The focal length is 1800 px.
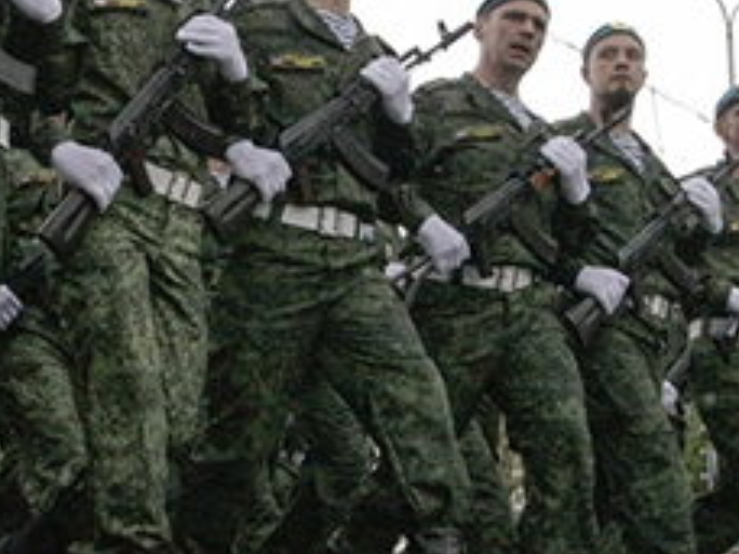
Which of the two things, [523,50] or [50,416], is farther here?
[523,50]

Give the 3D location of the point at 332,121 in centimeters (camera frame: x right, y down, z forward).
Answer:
(-12, -48, 554)

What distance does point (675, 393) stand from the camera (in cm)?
854

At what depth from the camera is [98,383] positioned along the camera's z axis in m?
4.51

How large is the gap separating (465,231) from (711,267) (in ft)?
5.52

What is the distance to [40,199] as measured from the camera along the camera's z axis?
679 centimetres

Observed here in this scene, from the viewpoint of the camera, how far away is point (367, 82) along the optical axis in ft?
18.4

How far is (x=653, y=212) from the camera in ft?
22.7

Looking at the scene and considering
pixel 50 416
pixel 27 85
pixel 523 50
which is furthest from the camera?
pixel 523 50

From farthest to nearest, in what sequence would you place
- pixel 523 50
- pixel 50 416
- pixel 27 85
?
pixel 523 50 → pixel 50 416 → pixel 27 85

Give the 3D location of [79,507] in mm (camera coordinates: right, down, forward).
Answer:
(-951, 756, 5879)

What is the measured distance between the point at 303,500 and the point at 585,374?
42.9 inches

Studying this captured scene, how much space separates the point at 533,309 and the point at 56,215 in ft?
6.33

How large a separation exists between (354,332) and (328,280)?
0.62ft

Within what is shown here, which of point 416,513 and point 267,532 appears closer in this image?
point 416,513

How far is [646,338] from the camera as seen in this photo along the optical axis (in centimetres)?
638

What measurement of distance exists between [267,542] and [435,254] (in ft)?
4.36

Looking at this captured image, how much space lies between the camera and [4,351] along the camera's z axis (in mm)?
5702

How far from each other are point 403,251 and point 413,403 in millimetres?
3125

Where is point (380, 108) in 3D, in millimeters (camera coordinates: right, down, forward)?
(35, -535, 5724)

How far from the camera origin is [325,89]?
18.7 ft

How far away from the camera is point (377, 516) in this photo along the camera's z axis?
6.37m

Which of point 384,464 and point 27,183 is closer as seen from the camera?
point 384,464
